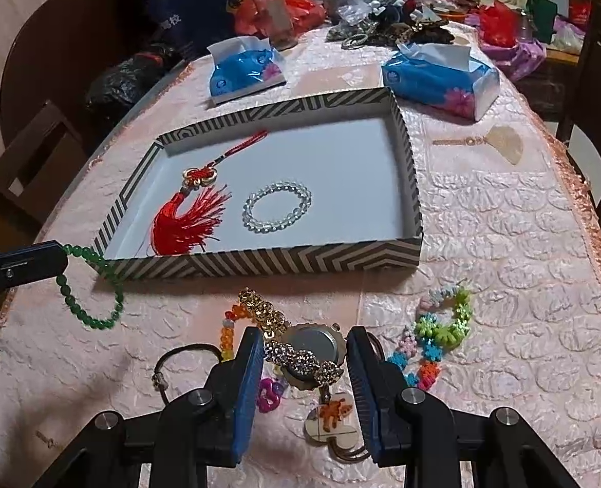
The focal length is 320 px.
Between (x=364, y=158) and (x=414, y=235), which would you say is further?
(x=364, y=158)

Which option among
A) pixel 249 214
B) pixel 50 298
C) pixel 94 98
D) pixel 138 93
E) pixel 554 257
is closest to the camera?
pixel 554 257

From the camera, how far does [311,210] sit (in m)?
0.28

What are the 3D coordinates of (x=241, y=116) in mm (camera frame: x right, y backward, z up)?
(-76, -383, 166)

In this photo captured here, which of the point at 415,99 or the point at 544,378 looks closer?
the point at 544,378

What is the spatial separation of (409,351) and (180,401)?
0.15m

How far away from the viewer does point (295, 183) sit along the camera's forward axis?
31.3 cm

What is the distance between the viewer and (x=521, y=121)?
11.61 inches

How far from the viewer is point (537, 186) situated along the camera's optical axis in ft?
0.78

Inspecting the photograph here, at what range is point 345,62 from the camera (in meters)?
0.50

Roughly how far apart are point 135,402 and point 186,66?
915mm

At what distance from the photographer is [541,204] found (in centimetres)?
22.5

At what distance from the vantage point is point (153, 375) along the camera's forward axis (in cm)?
22.5

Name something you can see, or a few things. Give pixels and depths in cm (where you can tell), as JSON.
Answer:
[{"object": "small orange charm", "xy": [331, 416], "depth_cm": 17.2}, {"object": "red tassel charm", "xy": [187, 219], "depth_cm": 32.4}, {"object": "table", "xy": [502, 251], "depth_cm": 21.0}, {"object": "flower bead bracelet", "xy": [442, 319]}, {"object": "green bead bracelet", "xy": [91, 281]}, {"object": "striped tray", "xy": [265, 261], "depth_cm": 23.7}]

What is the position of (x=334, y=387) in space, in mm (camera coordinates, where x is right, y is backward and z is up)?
(22, -188, -92)

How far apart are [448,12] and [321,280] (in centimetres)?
187.1

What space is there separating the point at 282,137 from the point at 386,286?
0.24 meters

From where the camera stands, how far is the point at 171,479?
48mm
